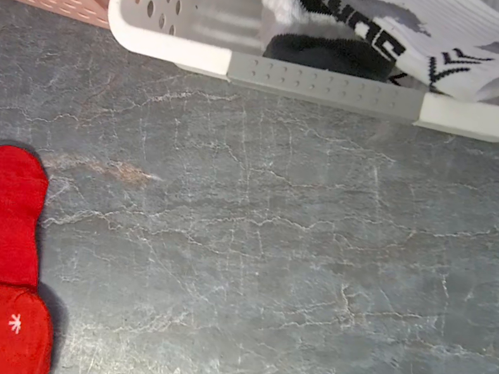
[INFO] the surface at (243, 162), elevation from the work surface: 0.0cm
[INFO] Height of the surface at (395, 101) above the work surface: 8.4cm
